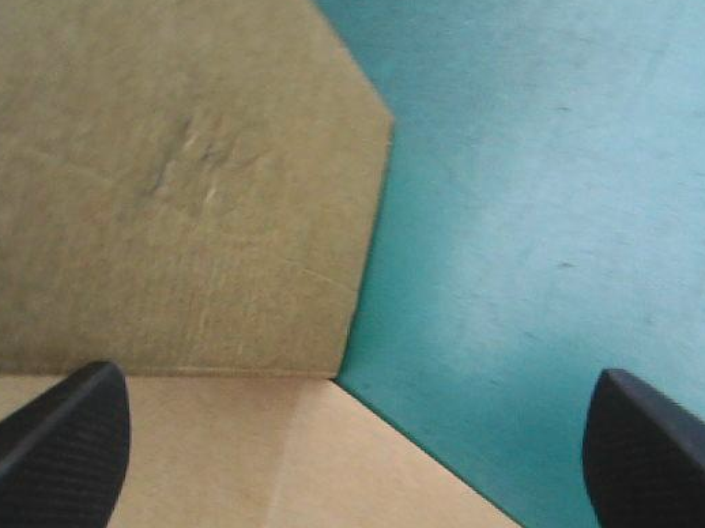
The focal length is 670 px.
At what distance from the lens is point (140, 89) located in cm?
11.7

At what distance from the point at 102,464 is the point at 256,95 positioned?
0.083m

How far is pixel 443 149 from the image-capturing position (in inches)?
9.73

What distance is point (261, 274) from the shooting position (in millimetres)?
174

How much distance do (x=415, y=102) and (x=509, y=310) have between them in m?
0.085

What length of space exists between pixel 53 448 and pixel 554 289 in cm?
17.4

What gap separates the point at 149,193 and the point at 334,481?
0.149 meters

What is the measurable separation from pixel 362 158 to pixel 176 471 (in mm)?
138

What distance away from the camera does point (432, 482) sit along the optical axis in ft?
0.758

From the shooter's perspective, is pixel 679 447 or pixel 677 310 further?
pixel 677 310

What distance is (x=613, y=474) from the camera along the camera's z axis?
112mm

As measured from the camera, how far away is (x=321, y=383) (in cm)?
24.5

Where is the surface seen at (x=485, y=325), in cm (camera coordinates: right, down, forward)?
(4.6, 2.1, 23.4)

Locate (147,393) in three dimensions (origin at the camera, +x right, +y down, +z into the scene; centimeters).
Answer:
(-8.0, 5.0, 26.4)

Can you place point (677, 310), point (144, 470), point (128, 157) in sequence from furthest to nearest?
point (144, 470) → point (677, 310) → point (128, 157)

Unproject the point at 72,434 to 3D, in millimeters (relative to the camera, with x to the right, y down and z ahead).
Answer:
(-41, 25, 101)

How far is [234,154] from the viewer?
0.148 m

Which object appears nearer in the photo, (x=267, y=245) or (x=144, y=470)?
(x=267, y=245)

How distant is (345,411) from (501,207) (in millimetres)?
91

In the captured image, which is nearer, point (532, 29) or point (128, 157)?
point (128, 157)

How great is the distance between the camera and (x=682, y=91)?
0.226 metres

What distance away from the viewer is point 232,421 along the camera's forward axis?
0.833 feet

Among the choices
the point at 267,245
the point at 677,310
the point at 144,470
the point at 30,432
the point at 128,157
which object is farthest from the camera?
the point at 144,470
